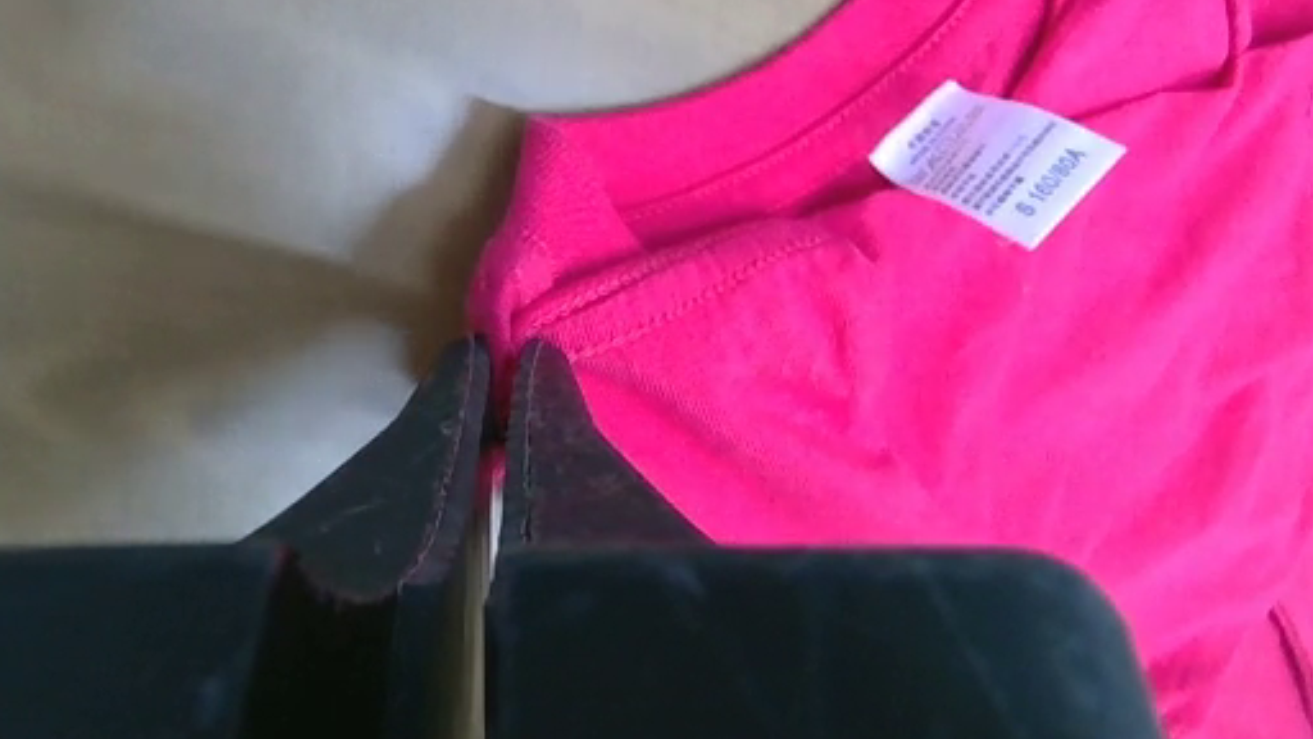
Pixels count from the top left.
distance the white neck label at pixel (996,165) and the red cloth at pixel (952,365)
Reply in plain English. The vector from the white neck label at pixel (996,165) to the red cloth at pixel (952,365) has a length of 4.2 centimetres.
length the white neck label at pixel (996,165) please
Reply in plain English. At full length, the white neck label at pixel (996,165) measures close to 3.5 centimetres.
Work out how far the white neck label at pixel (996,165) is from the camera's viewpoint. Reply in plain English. Seen from the camera, the white neck label at pixel (996,165) lies at a depth of 19.2 centimetres.
